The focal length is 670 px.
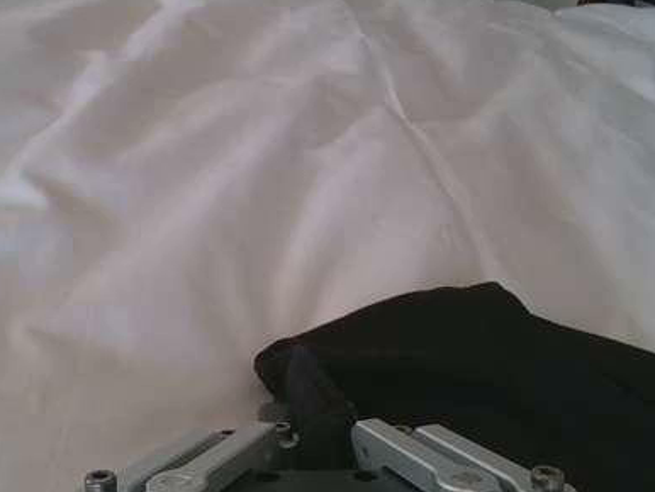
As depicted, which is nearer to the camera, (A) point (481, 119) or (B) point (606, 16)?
(A) point (481, 119)

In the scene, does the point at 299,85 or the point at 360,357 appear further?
the point at 299,85

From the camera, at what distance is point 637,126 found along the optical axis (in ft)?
2.057

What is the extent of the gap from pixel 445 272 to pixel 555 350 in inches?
2.21

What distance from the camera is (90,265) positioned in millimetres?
241

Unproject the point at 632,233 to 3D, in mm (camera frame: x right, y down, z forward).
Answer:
(173, -7, 398)

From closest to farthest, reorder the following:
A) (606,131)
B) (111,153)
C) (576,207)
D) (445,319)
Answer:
(445,319) → (111,153) → (576,207) → (606,131)

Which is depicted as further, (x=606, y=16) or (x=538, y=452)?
(x=606, y=16)

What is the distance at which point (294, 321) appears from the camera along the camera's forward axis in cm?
24.2

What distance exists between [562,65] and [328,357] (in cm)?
66.9

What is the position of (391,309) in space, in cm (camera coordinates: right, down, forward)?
(2.3, 2.4, 25.4)

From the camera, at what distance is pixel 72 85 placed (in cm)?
36.2

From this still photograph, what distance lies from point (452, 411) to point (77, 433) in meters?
0.125

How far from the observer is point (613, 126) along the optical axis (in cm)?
60.4

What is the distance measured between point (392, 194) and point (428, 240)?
0.128 feet

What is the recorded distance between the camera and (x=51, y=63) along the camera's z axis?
37.4 centimetres

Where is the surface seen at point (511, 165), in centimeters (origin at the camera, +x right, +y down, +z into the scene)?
(11.5, -5.1, 43.7)

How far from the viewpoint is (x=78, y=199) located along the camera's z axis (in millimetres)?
277

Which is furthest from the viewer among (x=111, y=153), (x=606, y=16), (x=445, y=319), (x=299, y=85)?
(x=606, y=16)

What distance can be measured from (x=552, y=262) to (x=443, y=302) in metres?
0.097

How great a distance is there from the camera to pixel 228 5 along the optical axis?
58.5cm

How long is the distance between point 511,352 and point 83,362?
151 millimetres

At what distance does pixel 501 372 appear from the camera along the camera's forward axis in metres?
0.241
